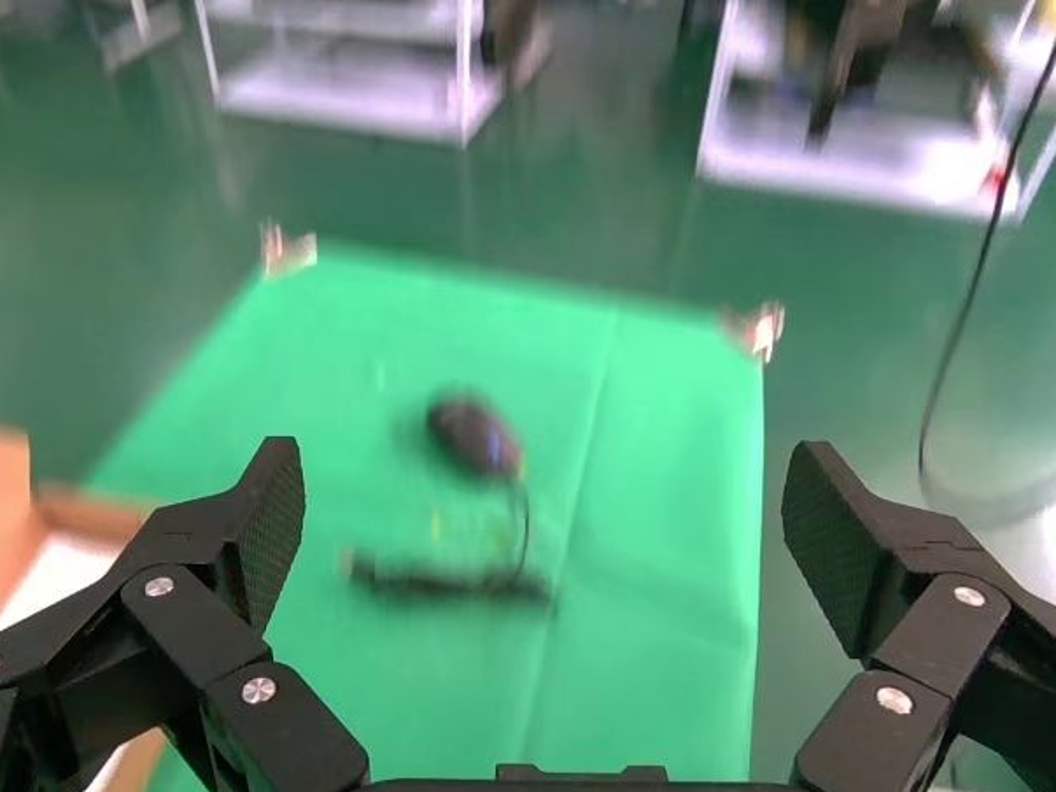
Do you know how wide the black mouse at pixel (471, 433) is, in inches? Around 2.0 inches
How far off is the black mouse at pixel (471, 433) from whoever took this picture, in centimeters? Around 64.3 centimeters
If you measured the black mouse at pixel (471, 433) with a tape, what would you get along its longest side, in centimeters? Around 9.6 centimeters
